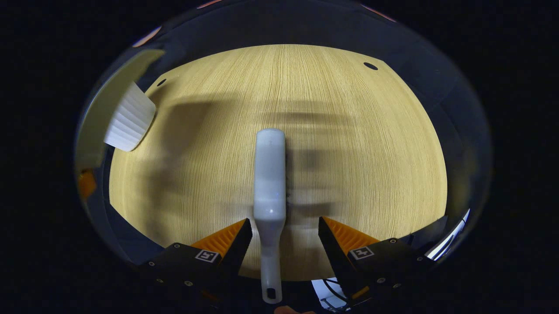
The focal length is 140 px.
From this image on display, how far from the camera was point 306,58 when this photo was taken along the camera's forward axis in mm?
284

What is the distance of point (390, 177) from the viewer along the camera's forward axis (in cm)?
17.2

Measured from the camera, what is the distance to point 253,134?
20.1 centimetres

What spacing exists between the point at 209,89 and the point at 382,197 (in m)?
0.41

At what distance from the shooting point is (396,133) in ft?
0.65

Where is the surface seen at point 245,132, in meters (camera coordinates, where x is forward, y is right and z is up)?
(0.202, -0.053, 0.047)

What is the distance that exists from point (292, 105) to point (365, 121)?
5.24 inches

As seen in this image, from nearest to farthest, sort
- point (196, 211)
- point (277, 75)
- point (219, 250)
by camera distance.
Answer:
point (219, 250) < point (196, 211) < point (277, 75)

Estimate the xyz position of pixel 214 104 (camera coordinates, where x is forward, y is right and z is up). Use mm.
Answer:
(228, -127, 123)

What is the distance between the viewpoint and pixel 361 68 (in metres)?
0.27

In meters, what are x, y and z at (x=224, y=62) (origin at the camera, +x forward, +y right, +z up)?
(0.291, -0.165, 0.329)

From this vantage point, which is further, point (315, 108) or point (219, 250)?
point (315, 108)

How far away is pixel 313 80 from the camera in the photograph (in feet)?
0.79

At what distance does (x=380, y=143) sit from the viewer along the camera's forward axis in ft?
0.63

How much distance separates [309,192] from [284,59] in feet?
1.22

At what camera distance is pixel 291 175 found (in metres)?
0.18

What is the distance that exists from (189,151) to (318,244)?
252 millimetres

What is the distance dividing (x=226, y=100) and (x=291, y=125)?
0.14m

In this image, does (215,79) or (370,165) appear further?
(215,79)

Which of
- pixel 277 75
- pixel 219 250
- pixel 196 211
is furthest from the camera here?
pixel 277 75

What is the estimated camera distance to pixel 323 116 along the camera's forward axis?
8.21 inches

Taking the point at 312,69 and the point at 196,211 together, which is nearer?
the point at 196,211

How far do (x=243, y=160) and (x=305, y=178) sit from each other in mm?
88
